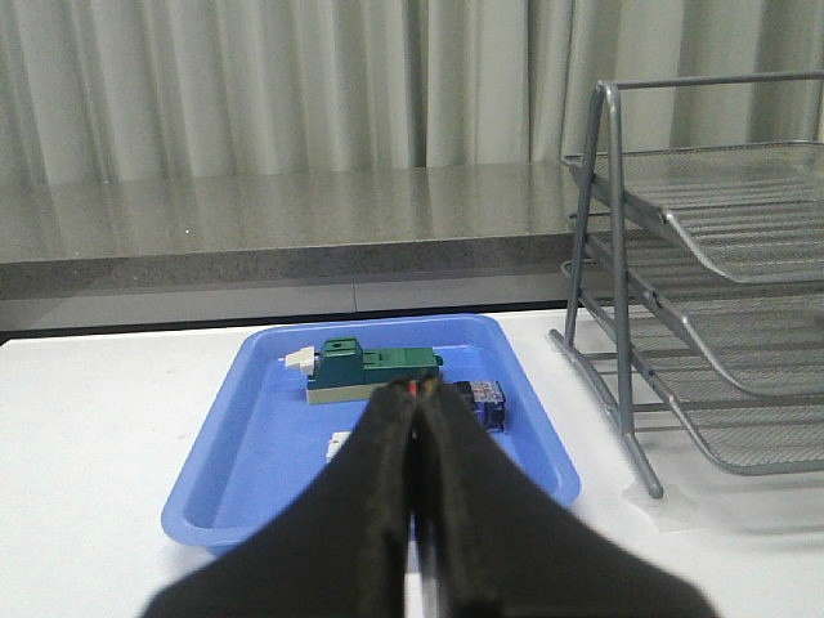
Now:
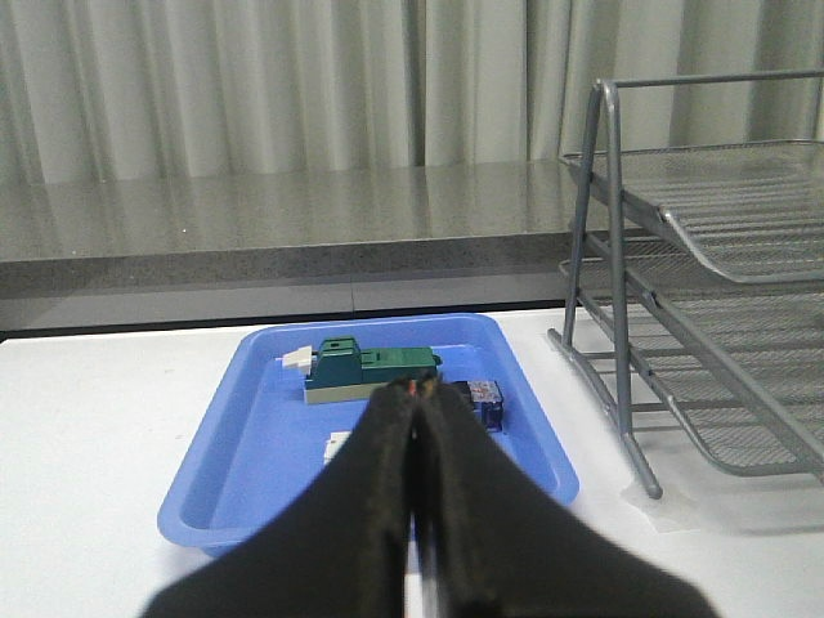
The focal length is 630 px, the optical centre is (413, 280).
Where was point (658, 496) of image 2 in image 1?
[659, 496]
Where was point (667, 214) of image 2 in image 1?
[669, 215]
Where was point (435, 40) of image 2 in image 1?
[437, 42]
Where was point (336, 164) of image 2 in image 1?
[338, 165]
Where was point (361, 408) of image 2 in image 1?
[361, 408]
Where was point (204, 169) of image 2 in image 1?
[206, 170]
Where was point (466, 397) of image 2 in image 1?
[468, 397]
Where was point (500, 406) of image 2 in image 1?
[502, 406]
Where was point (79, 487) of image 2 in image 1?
[82, 486]
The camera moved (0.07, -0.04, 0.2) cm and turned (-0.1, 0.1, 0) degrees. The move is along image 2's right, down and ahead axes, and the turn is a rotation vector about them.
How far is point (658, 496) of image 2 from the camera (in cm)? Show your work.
In image 1: (659, 496)
Lens distortion: small
With the camera's turn undone = (659, 496) rotated by (0.1, -0.1, 0) degrees = (658, 495)
Shift in y = 495 - 496 = -1 px, too small to triangulate
Depth by eye ≈ 42.1 cm
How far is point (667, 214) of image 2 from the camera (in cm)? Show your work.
In image 1: (669, 215)
Lens distortion: small
With the camera's turn undone = (669, 215) rotated by (0.1, -0.1, 0) degrees = (668, 214)
Shift in x = 668 - 667 = 1 px, too small to triangulate
Depth by eye ≈ 39.4 cm
